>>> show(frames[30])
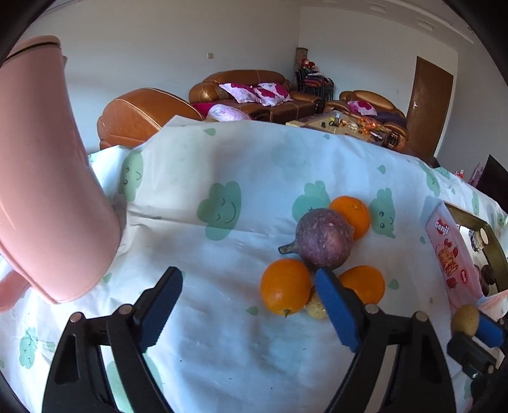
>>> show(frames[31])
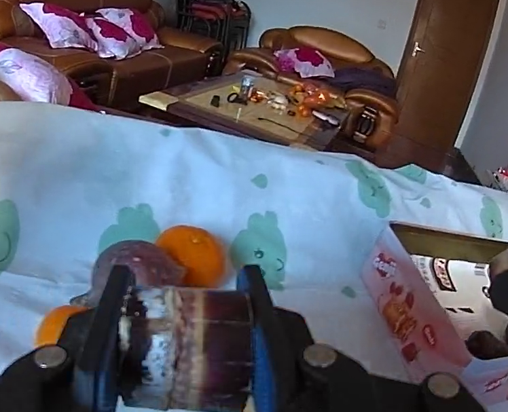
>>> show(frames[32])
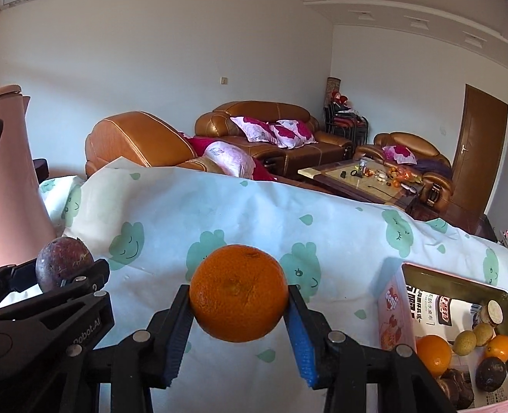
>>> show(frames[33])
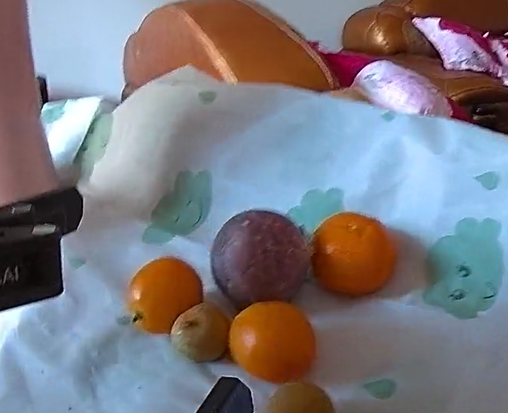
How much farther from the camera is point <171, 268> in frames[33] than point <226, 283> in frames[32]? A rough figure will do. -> 134 mm
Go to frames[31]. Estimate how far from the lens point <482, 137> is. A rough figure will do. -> 3748 mm
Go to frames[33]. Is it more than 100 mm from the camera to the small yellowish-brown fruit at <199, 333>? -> yes
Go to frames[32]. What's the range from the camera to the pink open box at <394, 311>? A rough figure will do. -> 160 mm
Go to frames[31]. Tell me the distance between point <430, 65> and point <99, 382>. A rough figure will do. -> 4724 mm
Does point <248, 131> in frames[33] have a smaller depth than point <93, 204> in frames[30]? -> no
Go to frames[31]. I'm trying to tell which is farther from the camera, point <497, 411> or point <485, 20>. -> point <485, 20>
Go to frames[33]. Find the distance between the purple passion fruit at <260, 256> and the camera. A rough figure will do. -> 219 mm
